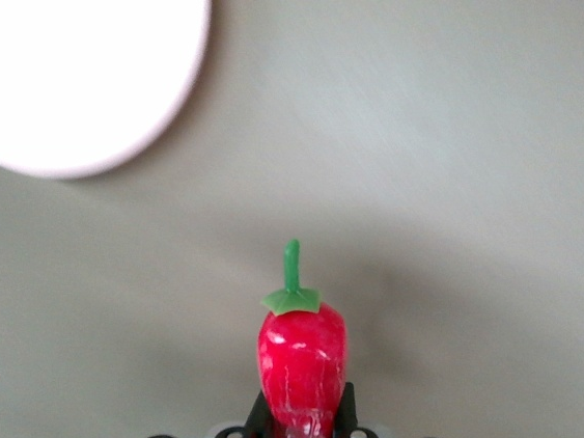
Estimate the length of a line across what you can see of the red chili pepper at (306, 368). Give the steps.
Actual span ≈ 2.7 cm
Opposite edges: (259, 368), (344, 368)
Span in the image = 344 - 259 = 85 px
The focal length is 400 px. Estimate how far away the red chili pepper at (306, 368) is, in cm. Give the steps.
Distance from the camera = focal length * actual span / span in the image = 400 * 2.7 / 85 = 12.7 cm
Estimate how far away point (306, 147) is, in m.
0.235
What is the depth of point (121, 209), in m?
0.256
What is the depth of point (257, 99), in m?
0.233
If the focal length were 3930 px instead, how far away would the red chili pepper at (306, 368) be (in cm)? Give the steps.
Distance from the camera = focal length * actual span / span in the image = 3930 * 2.7 / 85 = 124.8 cm
